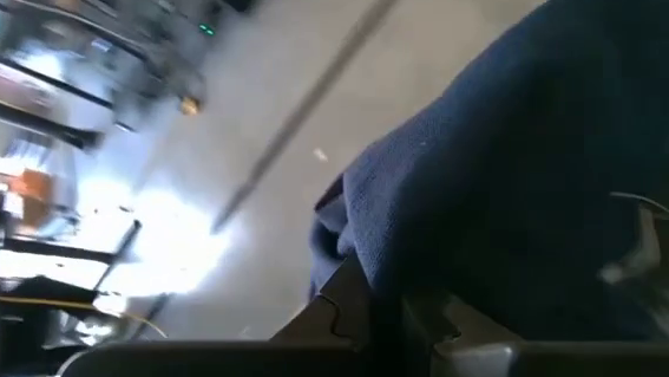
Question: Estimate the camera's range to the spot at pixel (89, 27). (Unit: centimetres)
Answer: 258

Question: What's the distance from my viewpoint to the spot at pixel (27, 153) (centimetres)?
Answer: 344

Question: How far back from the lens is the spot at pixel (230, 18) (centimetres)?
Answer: 263

